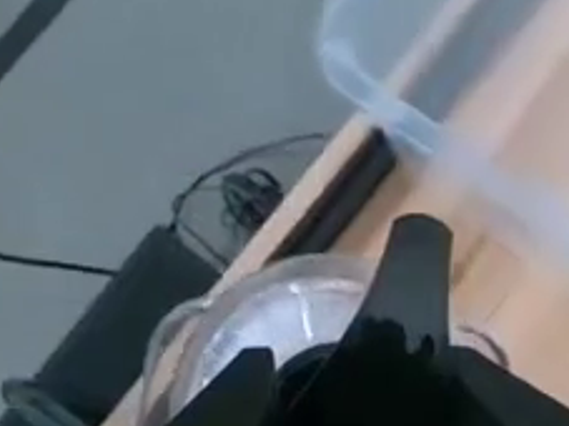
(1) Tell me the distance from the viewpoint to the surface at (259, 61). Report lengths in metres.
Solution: 1.48 m.
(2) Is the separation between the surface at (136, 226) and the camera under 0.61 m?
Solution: Nope
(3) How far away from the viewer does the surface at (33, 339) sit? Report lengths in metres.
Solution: Approximately 1.41 m.
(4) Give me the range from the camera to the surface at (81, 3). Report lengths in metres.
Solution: Maybe 1.62 m.
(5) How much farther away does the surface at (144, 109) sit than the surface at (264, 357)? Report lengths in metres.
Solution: The surface at (144, 109) sits 1.40 m further back.
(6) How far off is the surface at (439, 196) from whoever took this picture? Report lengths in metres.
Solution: Around 0.46 m.
